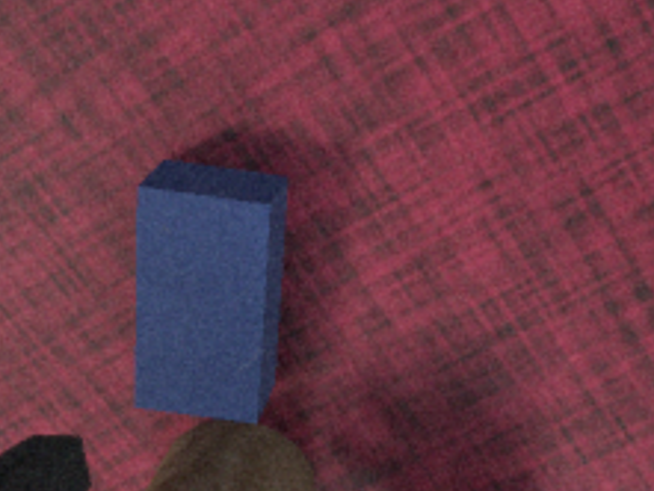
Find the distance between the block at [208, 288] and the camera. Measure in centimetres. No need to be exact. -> 22 cm.
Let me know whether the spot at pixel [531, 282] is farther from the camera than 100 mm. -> Yes.
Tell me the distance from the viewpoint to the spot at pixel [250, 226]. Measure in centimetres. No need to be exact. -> 21 cm.
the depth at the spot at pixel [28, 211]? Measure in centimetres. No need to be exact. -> 24 cm.
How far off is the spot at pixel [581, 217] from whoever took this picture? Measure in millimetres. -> 214 mm.
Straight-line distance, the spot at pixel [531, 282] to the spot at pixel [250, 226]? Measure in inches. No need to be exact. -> 2 in.
